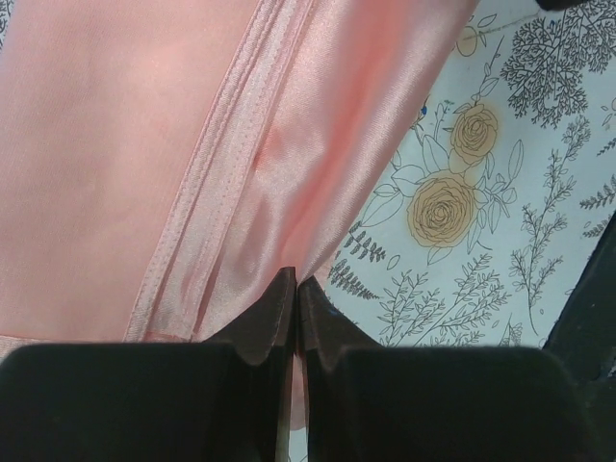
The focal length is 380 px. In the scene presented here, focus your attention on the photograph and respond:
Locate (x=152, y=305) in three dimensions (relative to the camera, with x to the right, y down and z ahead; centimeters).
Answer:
(-6.4, 3.1, 16.2)

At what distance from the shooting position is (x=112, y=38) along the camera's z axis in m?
0.135

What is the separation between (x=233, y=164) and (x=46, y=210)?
0.074 m

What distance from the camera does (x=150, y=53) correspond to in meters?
0.138

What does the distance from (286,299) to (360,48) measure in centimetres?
10.7

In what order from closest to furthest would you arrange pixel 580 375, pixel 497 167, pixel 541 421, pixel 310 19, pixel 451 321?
1. pixel 541 421
2. pixel 310 19
3. pixel 497 167
4. pixel 451 321
5. pixel 580 375

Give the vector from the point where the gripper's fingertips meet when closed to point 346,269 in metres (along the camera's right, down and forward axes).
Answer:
(0.025, 0.000, 0.039)

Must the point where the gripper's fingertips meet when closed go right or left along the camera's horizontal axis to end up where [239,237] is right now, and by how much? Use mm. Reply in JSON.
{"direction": "left", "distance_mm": 25}

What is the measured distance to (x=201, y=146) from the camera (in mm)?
151

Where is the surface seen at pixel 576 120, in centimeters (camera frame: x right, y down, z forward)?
(14.7, -6.1, 19.9)

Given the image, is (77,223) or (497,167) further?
(497,167)

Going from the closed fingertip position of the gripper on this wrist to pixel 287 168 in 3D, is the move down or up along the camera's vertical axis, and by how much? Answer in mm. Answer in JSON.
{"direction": "up", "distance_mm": 45}

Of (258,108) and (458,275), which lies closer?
(258,108)

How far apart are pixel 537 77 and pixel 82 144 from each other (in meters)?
0.211

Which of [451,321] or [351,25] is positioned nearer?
[351,25]

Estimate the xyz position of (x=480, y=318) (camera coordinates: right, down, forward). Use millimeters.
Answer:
(105, 49, 219)

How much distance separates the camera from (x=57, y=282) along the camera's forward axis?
0.152 m

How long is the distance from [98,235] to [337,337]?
0.378ft

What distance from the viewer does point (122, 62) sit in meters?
0.137

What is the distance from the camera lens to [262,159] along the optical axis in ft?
0.508

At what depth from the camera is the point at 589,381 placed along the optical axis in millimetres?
261

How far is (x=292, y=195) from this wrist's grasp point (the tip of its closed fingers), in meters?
0.034

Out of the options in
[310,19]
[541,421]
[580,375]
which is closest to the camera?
[541,421]

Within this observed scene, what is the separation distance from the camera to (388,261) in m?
0.193

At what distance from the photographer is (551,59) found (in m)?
0.186

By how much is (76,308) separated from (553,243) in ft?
0.823

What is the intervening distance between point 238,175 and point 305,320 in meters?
0.080
